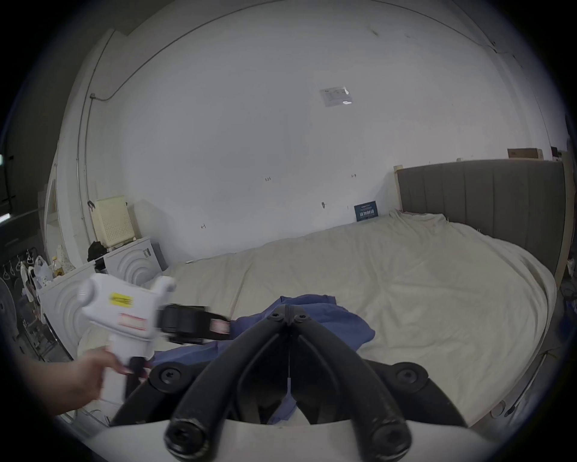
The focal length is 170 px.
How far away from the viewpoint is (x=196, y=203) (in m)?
1.278

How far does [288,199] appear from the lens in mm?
1216

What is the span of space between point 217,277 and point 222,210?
0.624 metres

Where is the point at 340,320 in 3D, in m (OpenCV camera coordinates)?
(0.114, 0.196, 0.331)

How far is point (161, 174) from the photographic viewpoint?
1.241 meters

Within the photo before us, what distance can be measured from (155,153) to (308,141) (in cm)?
142.0

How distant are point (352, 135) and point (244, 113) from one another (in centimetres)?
82.8

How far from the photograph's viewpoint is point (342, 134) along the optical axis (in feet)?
3.518

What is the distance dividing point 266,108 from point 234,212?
0.841 m

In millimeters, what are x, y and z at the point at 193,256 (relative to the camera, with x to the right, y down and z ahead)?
(-856, 230, 1391)

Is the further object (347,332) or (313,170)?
(313,170)

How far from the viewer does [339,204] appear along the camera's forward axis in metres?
1.193

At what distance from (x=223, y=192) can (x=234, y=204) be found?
13.1 centimetres

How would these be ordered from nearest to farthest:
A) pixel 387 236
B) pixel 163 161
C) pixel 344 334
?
pixel 344 334, pixel 387 236, pixel 163 161

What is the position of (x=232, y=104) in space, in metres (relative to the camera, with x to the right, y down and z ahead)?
(-0.440, -1.001, 1.067)

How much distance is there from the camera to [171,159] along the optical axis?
1.205m

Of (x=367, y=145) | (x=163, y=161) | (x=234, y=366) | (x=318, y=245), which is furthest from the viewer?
(x=163, y=161)

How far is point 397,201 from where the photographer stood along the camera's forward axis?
114.1 centimetres

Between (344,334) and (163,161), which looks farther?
(163,161)

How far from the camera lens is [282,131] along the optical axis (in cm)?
110.4

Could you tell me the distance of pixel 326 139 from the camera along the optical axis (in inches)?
43.00

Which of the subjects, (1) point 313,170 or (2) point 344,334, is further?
(1) point 313,170

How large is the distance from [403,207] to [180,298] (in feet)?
4.738
